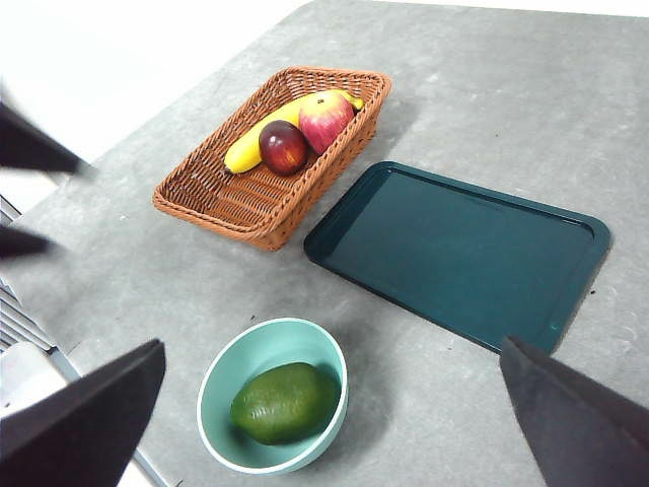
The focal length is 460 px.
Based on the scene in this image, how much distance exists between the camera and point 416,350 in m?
0.395

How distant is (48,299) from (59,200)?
21.2 centimetres

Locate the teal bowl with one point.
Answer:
(335,376)

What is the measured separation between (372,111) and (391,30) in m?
0.320

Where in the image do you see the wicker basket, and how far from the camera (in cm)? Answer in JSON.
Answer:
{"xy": [213, 197], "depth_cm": 59.7}

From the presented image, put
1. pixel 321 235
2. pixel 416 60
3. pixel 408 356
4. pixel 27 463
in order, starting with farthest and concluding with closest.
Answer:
pixel 416 60 → pixel 321 235 → pixel 408 356 → pixel 27 463

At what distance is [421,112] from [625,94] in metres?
0.233

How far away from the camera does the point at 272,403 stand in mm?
342

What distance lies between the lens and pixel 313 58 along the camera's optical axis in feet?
2.587

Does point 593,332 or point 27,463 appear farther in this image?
point 593,332

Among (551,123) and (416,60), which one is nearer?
(551,123)

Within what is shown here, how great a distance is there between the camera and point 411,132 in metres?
0.587

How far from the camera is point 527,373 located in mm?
106

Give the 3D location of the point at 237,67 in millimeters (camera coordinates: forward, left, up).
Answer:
(848, 175, 323)

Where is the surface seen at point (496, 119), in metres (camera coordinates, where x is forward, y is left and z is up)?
(0.560, -0.200, 0.150)

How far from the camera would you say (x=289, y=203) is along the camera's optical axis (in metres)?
0.468

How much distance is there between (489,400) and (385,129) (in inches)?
14.75

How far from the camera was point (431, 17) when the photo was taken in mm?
769

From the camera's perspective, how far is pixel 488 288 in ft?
1.344

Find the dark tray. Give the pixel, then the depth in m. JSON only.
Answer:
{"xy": [461, 254], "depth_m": 0.441}
